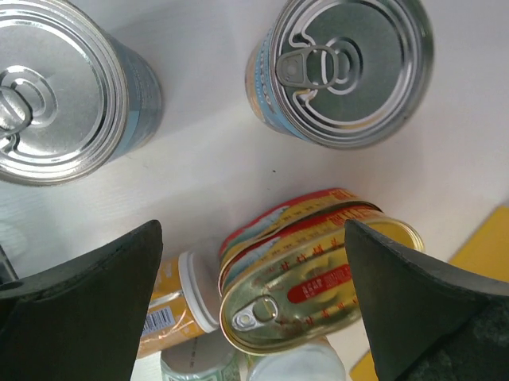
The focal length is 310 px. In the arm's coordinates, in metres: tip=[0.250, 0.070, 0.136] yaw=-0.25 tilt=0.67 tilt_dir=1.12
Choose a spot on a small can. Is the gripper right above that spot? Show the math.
Small can: at (294, 298)
Where the gripper would land: (232, 180)
Error right in the image ≈ 0.035 m
Error up in the image ≈ -0.068 m
Image right, in the arm's axes = (cos(yaw), sin(yaw)) = (cos(-0.25), sin(-0.25)) = (0.969, -0.247)
Image up, in the arm's axes = (-sin(yaw), cos(yaw)) = (0.247, 0.969)
Move = error right * image right + error up * image up = 0.035 * (0.969, -0.247) + (-0.068) * (0.247, 0.969) = (0.017, -0.075) m
New position = tip + move = (0.250, 0.070) + (0.017, -0.075) = (0.267, -0.005) m
Distance to move = sqrt(0.017^2 + (-0.075)^2) = 0.077 m
Lined up (within 0.02 m)? 0.077 >= 0.02, so no
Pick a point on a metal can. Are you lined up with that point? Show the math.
Metal can: at (82, 102)
Where the gripper would land: (232, 180)
Error right in the image ≈ -0.076 m
Error up in the image ≈ 0.061 m
Image right, in the arm's axes = (cos(yaw), sin(yaw)) = (cos(-0.25), sin(-0.25)) = (0.969, -0.247)
Image up, in the arm's axes = (-sin(yaw), cos(yaw)) = (0.247, 0.969)
Move = error right * image right + error up * image up = -0.076 * (0.969, -0.247) + 0.061 * (0.247, 0.969) = (-0.059, 0.078) m
New position = tip + move = (0.250, 0.070) + (-0.059, 0.078) = (0.191, 0.148) m
Distance to move = sqrt((-0.059)^2 + 0.078^2) = 0.098 m
Lined up (within 0.02 m)? 0.098 >= 0.02, so no
